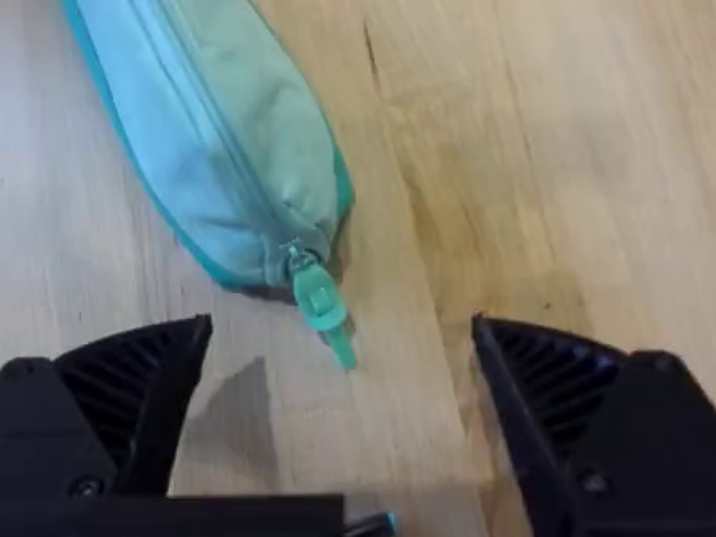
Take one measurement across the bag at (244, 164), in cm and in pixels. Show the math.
Real size ~ 8.4 cm
Edge pixels: (158, 210), (328, 121)
Size in pixels = sqrt((328 - 158)**2 + (210 - 121)**2) = 192 px
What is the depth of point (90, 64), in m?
0.29
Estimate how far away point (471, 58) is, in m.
0.30
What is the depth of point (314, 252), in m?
0.23
